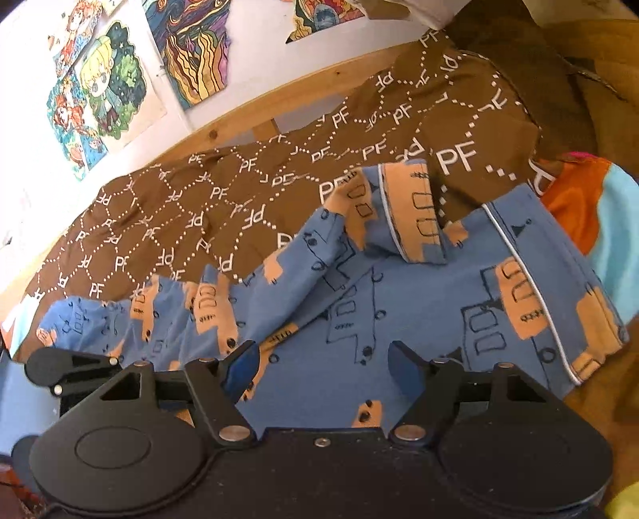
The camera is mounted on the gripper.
Report the depth value at the spot at column 548, row 189.
(1) 23 cm
(2) 14 cm
-> (2)
The spot at column 465, row 109 is how far from the camera?
(1) 21 cm
(2) 13 cm
-> (1)
Depth to the spot at column 152, row 89, please.
(1) 55 cm
(2) 95 cm
-> (1)
Camera-to-spot at column 419, row 97 range?
(1) 30 cm
(2) 16 cm
-> (1)
between the spot at column 106, row 149 and the spot at column 153, row 244 which is further from camera
(1) the spot at column 106, row 149
(2) the spot at column 153, row 244
-> (1)
Let me know the depth of the spot at column 256, row 151.
(1) 87 cm
(2) 145 cm
(3) 52 cm
-> (3)
The spot at column 152, row 89 is how far from the spot at column 419, row 97?
(1) 10 cm
(2) 35 cm
(3) 19 cm
(4) 65 cm
-> (4)
The spot at column 548, row 189 and the spot at column 153, row 244: distance?
(1) 30 cm
(2) 51 cm
(3) 18 cm
(4) 85 cm
-> (2)
